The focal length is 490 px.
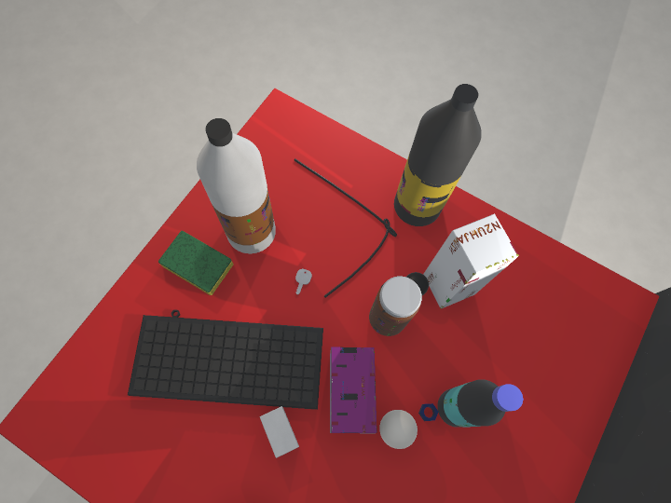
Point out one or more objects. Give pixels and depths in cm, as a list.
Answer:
- keyboard (227, 362): 77.2 cm
- block (279, 431): 72.7 cm
- bottle (438, 157): 67.7 cm

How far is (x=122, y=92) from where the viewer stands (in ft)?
5.596

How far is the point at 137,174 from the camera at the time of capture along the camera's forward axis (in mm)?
1594

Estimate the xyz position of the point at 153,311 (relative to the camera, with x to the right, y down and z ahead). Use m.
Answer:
(-0.309, 0.102, 0.815)

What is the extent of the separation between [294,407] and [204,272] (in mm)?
269

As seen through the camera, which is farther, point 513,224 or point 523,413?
point 513,224

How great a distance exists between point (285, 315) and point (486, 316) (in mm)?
342

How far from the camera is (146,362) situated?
2.519 feet

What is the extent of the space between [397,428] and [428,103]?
1.309m

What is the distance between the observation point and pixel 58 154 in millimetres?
1610

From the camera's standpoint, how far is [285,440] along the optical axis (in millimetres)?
723

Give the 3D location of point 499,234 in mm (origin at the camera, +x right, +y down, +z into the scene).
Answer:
(224, -23, 672)

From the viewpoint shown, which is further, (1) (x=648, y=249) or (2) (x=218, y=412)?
(1) (x=648, y=249)

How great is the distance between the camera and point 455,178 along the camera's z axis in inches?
28.92

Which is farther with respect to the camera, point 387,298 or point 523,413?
point 523,413

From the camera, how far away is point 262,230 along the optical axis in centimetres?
79.0

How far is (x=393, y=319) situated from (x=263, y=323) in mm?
229

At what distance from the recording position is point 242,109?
169.8 centimetres
